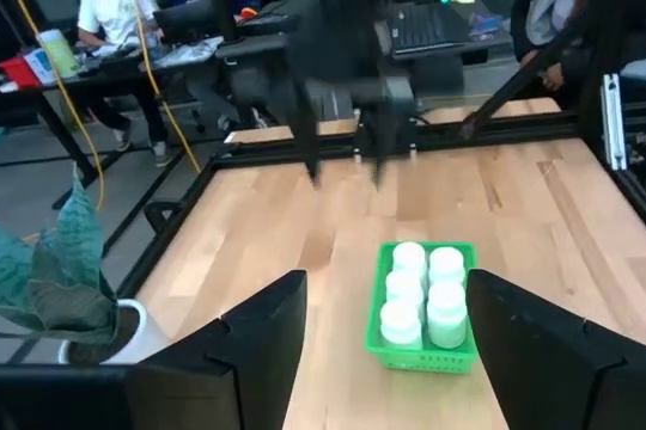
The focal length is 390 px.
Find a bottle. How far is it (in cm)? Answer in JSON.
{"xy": [401, 324], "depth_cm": 37.2}
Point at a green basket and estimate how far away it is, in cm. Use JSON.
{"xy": [436, 358], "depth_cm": 36.8}
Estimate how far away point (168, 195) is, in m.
2.66
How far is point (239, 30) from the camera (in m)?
1.12
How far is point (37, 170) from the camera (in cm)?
329.6
